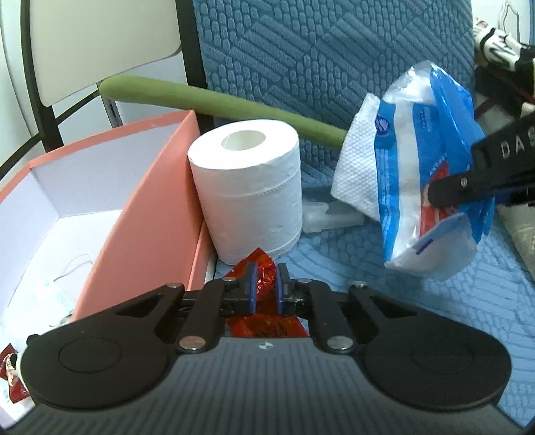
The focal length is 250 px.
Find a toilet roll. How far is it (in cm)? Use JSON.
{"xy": [246, 165], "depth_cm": 16.8}
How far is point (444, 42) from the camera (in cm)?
20.1
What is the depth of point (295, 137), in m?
0.192
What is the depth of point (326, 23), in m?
0.208
